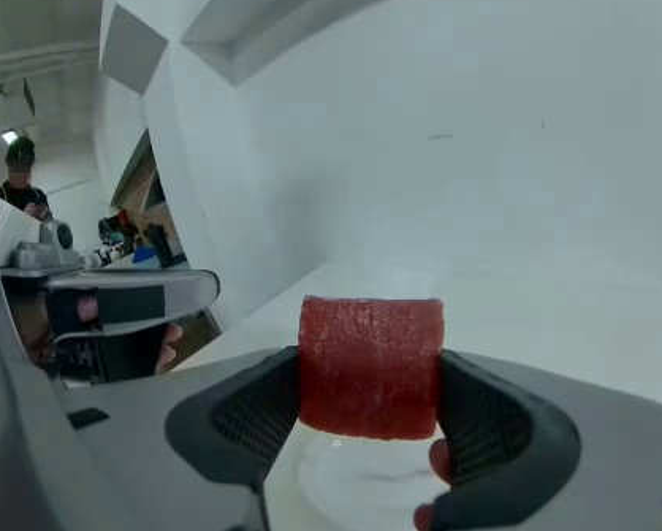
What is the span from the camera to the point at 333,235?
59.1 cm

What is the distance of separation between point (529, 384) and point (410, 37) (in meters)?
0.463

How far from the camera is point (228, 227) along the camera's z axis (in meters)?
0.668

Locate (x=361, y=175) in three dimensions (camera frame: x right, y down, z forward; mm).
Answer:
(59, -182, 459)

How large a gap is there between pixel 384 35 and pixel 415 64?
0.083m

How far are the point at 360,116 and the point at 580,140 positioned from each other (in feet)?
1.237

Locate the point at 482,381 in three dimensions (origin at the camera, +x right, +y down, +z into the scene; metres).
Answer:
(0.051, 0.043, 0.071)

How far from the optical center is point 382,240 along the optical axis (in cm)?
50.5

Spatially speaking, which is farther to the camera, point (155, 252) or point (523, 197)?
point (155, 252)

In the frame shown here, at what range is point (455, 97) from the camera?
0.280 meters

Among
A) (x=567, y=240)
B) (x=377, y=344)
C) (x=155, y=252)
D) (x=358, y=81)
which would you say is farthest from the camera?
(x=155, y=252)

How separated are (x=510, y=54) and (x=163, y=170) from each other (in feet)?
3.192

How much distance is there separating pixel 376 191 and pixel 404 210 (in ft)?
0.231

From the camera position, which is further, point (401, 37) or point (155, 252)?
point (155, 252)

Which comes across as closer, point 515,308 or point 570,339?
point 570,339

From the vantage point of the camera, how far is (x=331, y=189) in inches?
20.69

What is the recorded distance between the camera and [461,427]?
8.0 cm

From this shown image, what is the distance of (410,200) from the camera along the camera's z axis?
418 mm

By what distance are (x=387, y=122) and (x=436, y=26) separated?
18.5cm

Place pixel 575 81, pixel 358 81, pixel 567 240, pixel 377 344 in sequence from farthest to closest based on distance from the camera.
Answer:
1. pixel 358 81
2. pixel 567 240
3. pixel 575 81
4. pixel 377 344

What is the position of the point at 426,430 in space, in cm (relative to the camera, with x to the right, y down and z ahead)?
(4.1, 8.0, 9.8)

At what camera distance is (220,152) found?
0.605 metres

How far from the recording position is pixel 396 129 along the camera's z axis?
0.367 metres
